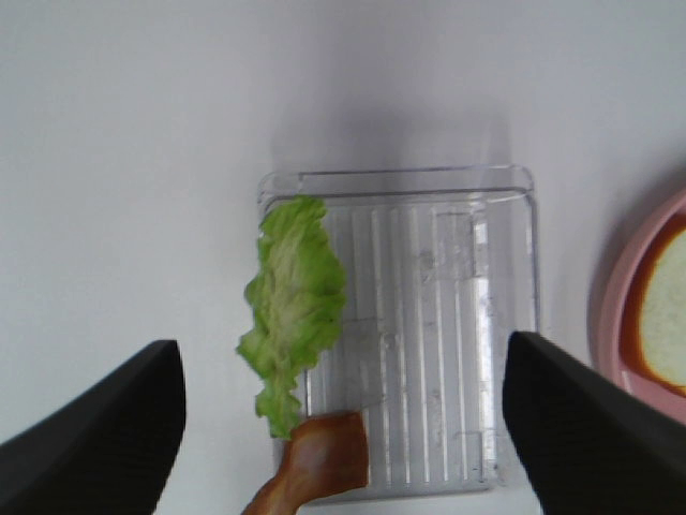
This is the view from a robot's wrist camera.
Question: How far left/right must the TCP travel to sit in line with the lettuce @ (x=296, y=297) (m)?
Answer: 0.02 left

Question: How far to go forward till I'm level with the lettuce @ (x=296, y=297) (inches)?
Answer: 6

